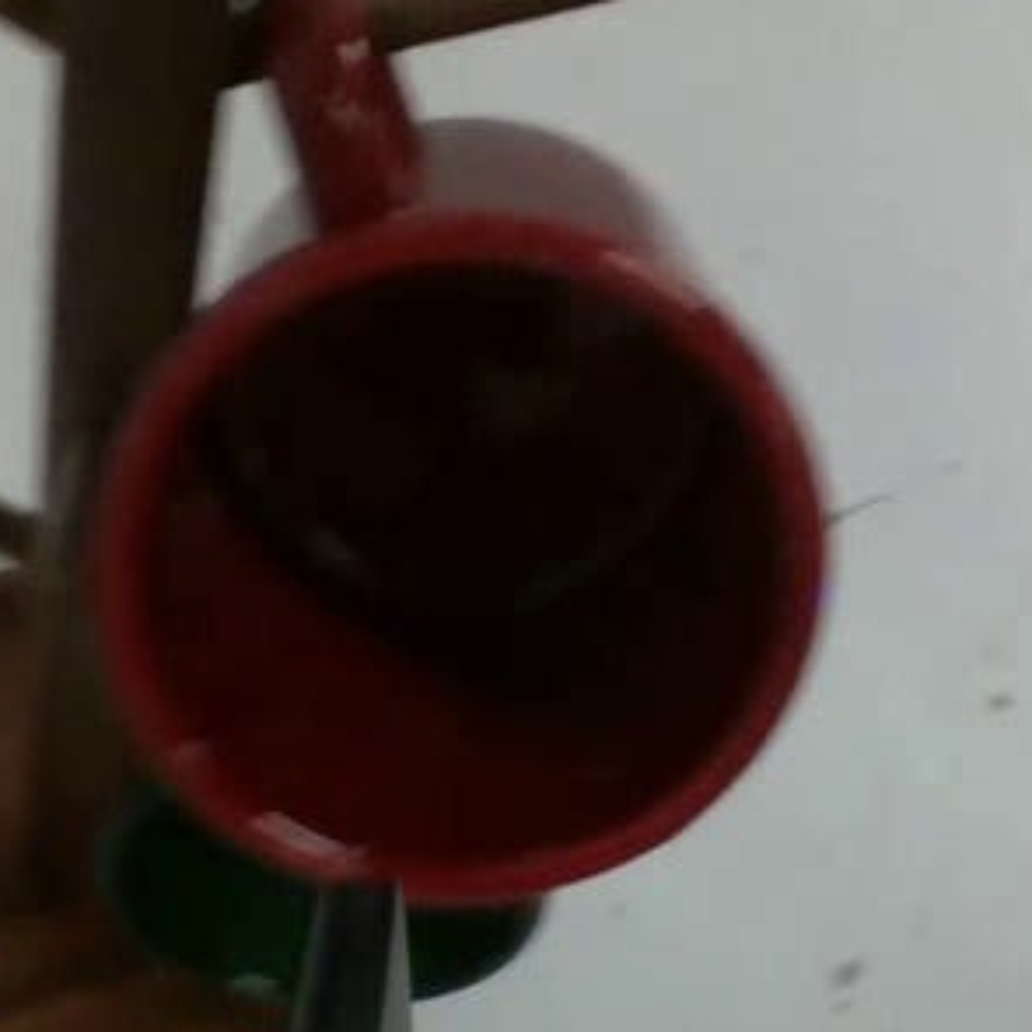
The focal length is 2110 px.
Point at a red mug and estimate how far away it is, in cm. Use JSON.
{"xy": [463, 529], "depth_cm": 38.0}
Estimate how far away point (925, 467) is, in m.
0.625
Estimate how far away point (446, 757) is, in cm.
33.6
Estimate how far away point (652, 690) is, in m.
0.338
